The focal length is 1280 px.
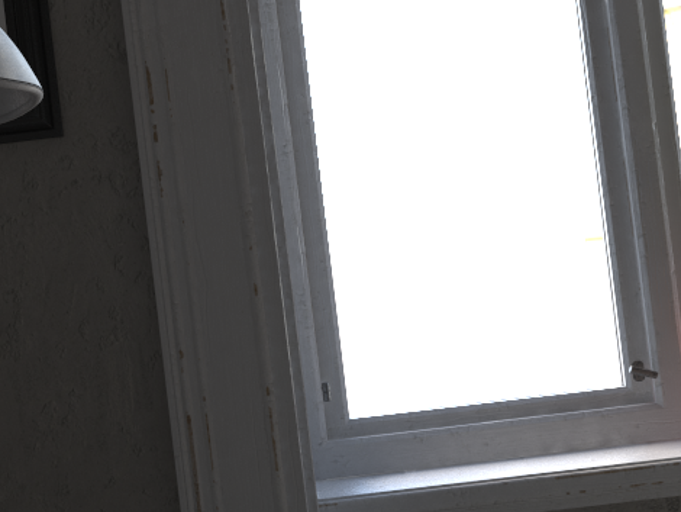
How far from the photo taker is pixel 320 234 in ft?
7.84

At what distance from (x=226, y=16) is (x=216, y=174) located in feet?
0.80

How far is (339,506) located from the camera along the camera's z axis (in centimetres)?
215

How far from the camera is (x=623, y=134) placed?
2.40 metres

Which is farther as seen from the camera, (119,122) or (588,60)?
(588,60)

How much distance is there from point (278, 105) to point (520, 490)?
2.67 feet

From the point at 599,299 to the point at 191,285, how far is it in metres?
4.31

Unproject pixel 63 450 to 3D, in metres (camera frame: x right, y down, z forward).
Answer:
(-0.43, 0.30, 1.97)

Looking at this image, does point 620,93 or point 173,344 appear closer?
point 173,344

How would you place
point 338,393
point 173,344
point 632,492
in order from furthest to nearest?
point 338,393 > point 632,492 > point 173,344

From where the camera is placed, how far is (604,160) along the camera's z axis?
7.93ft

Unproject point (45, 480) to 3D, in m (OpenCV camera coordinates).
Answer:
(-0.46, 0.35, 1.96)

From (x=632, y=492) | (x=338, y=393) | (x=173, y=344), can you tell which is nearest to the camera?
(x=173, y=344)

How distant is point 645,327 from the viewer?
2407 mm

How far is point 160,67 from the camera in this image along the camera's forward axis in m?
1.96

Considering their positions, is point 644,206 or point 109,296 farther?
point 644,206

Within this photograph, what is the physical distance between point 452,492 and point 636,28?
920mm

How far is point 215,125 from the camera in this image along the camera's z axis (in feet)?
6.44

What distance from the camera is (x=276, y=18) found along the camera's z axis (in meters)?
2.37

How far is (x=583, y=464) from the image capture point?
7.25 feet

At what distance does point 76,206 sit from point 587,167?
14.3ft

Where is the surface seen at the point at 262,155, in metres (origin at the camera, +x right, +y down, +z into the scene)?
(-0.12, -0.15, 1.97)

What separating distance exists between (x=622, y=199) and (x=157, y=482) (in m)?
1.03
